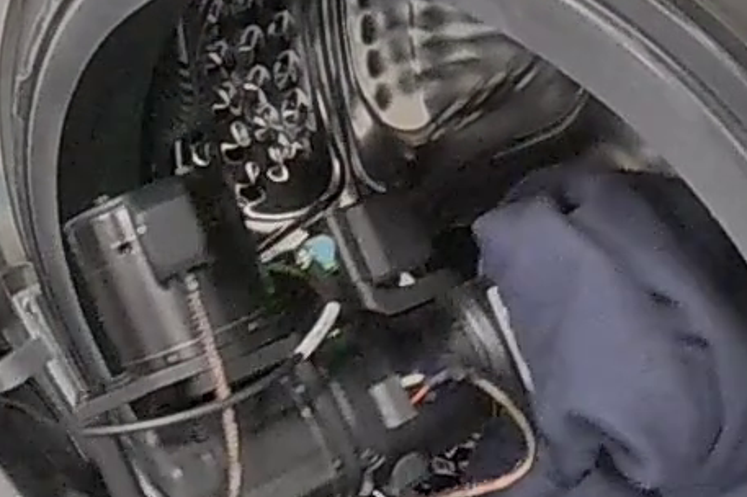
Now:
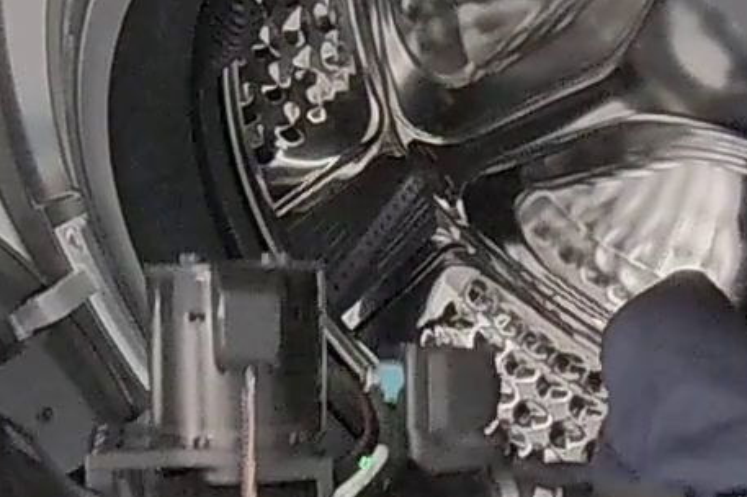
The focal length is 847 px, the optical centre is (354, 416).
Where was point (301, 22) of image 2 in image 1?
[263, 79]
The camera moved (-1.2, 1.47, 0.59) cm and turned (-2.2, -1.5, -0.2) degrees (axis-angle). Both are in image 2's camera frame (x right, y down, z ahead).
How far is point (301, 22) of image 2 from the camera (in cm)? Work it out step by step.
Same point in image 1: (263, 79)
Lens distortion: too large to triangulate
Depth by eye ≈ 50.7 cm
